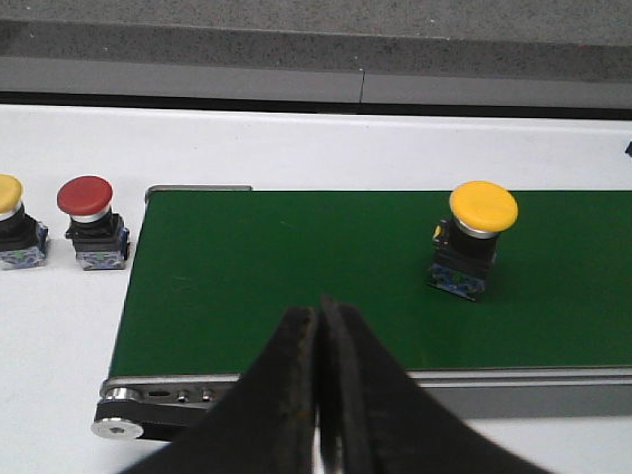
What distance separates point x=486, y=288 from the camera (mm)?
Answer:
368 millimeters
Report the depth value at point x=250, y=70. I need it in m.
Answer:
0.555 meters
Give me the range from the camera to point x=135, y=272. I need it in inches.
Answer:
14.3 inches
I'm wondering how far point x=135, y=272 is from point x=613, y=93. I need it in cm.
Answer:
52.5 centimeters
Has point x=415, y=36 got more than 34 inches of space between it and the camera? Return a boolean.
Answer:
False
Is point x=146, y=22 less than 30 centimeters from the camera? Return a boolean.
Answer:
False
